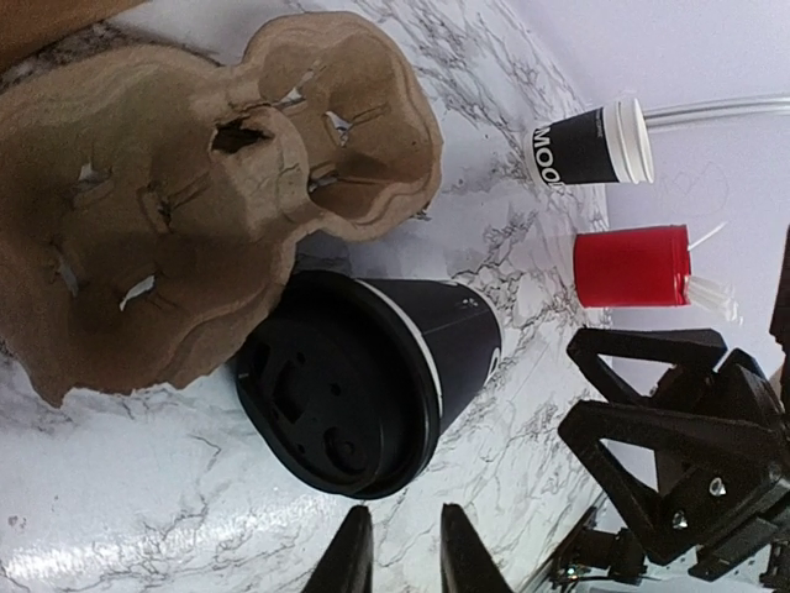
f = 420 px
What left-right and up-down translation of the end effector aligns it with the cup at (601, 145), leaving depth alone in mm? Getting the TCP in line with the cup at (601, 145) takes 186 mm right and 81 mm up.
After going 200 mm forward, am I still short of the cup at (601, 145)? Yes
